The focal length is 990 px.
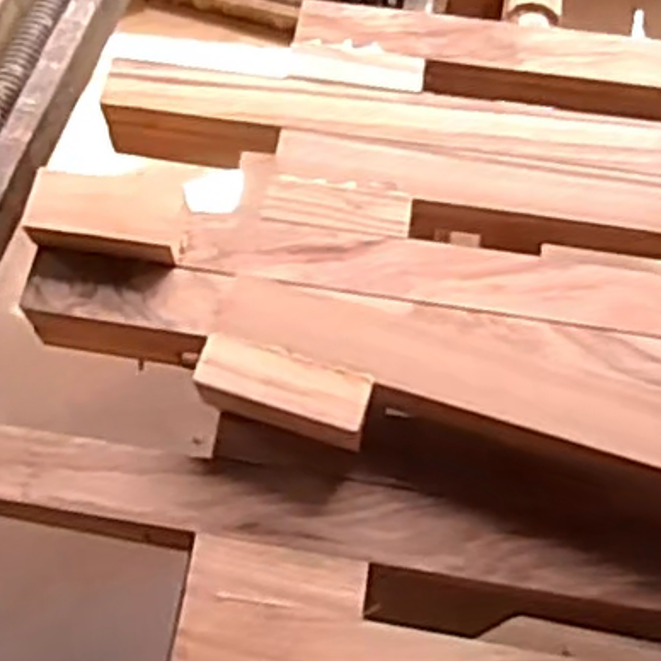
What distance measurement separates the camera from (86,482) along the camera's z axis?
618 millimetres

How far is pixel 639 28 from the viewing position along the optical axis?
1.712 meters

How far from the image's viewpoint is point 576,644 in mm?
1216

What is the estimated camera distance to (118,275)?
659 millimetres

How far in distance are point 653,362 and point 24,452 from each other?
0.393m

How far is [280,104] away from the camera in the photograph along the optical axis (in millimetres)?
698

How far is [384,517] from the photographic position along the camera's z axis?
591 millimetres

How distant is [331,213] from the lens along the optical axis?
67.6cm

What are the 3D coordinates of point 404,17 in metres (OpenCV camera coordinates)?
(0.057, -0.241, 0.733)

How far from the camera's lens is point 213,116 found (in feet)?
2.299

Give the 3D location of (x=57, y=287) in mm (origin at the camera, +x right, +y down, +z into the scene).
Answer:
(-181, -31, 655)

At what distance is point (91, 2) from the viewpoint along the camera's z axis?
31.47 inches

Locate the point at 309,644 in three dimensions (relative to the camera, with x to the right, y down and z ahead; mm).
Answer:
(-12, 169, 581)
